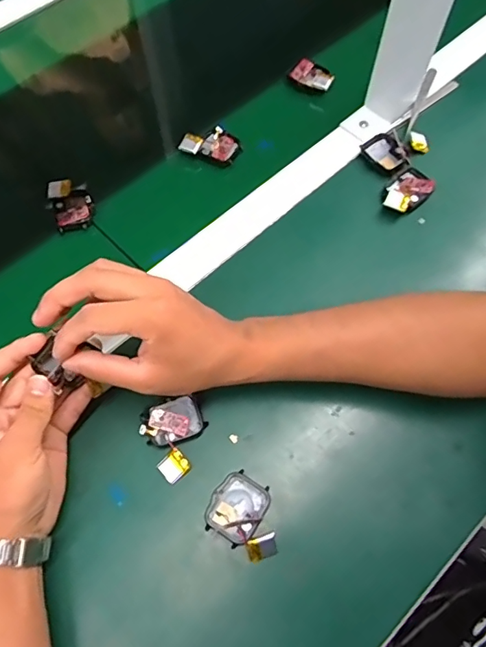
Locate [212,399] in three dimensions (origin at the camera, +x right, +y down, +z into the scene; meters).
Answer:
(-0.025, 0.062, 0.399)

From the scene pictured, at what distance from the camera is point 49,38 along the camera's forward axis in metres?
1.214

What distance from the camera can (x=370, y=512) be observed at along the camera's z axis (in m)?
0.364

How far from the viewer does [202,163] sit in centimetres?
50.5

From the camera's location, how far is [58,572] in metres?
0.339

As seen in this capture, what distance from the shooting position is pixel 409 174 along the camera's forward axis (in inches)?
18.97

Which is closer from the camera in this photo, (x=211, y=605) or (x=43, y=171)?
(x=211, y=605)

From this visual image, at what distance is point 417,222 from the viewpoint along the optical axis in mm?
469

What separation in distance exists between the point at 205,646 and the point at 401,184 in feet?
1.408

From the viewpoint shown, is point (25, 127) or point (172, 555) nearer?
point (172, 555)

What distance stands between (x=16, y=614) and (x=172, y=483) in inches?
4.91

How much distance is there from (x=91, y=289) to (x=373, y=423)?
238 millimetres

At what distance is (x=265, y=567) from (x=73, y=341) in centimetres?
21.1

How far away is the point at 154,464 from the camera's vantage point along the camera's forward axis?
375 millimetres

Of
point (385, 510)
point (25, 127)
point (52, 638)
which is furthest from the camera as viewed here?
point (25, 127)

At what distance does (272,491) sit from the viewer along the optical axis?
370 mm

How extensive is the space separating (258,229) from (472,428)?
255 millimetres

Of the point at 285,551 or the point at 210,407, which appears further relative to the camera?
the point at 210,407

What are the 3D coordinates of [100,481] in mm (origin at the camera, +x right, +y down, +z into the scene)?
(-109, 120, 370)

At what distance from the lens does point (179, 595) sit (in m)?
0.345

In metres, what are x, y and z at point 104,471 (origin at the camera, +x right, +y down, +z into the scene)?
(-0.106, 0.113, 0.372)

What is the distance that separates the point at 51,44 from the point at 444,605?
140.6cm

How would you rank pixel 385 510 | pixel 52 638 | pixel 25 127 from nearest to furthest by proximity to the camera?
pixel 52 638 < pixel 385 510 < pixel 25 127
